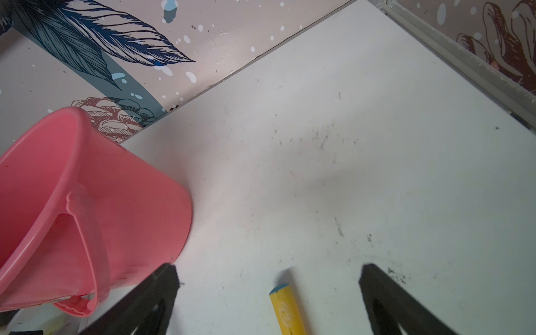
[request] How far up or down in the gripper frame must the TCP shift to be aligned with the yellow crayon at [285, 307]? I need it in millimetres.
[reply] Go 126 millimetres down.
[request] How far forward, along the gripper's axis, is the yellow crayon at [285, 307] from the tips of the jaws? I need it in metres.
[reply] 0.053 metres or so.
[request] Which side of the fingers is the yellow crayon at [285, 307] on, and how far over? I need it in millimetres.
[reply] 16 millimetres to the right, approximately.
